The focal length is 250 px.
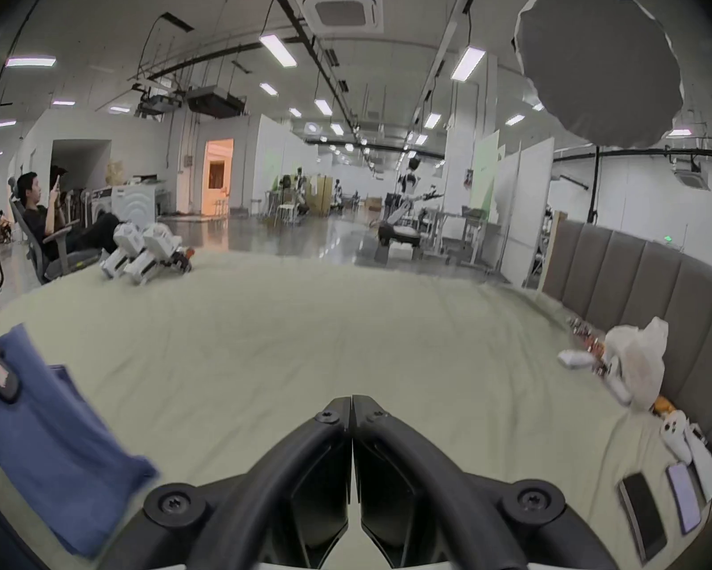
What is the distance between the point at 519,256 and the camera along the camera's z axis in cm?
254.9

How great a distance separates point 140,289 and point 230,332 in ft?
1.31

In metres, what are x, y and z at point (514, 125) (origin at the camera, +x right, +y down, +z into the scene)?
(4.508, -4.596, 5.362)

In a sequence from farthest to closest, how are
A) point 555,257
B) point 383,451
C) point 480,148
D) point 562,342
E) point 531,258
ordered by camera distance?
point 480,148, point 531,258, point 555,257, point 562,342, point 383,451

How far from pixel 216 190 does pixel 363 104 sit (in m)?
5.11

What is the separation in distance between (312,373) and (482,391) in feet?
0.94

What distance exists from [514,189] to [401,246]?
1.78 metres

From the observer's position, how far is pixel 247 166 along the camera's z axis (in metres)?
6.03

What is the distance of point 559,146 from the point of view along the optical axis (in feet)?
17.99

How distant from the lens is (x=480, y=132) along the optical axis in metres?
4.71

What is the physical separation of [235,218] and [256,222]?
80.6cm

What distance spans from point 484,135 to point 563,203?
13.281 ft

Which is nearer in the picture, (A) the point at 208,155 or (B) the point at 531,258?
(B) the point at 531,258

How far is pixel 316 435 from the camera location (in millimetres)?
71

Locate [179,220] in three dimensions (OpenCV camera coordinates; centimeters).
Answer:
(-445.8, -164.8, 524.7)

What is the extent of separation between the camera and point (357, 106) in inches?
260.61

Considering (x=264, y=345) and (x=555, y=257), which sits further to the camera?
(x=555, y=257)

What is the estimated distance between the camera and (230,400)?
0.30 m

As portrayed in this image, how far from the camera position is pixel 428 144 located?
21.173 ft

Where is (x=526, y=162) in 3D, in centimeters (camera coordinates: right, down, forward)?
(211.0, -153.4, 243.2)

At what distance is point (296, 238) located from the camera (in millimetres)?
4200

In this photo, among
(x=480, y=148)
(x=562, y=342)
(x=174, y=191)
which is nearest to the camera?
(x=562, y=342)

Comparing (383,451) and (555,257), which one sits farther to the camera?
(555,257)
